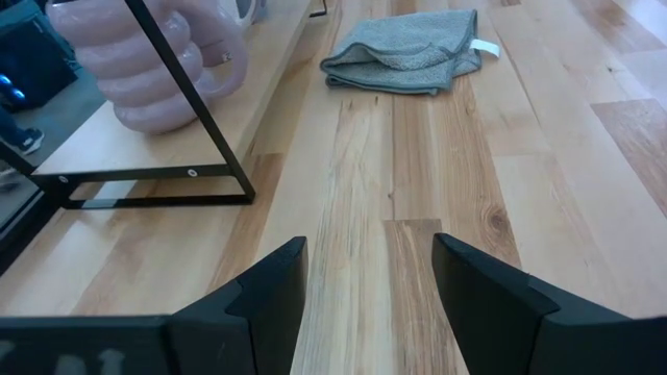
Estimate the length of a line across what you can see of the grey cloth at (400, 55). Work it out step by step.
Physical span: about 16.3 cm
Edge pixels: (321, 63), (469, 49)
Apparent span = sqrt((469 - 321)^2 + (63 - 49)^2) = 149 px
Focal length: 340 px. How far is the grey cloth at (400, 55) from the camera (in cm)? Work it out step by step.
Distance from the camera = focal length * physical span / apparent span = 340 * 16.3 / 149 = 37.2 cm
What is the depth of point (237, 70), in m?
0.27
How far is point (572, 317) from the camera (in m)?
0.06
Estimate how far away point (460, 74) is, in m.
0.35
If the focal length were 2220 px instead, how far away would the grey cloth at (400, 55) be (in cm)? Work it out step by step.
Distance from the camera = focal length * physical span / apparent span = 2220 * 16.3 / 149 = 242.9 cm
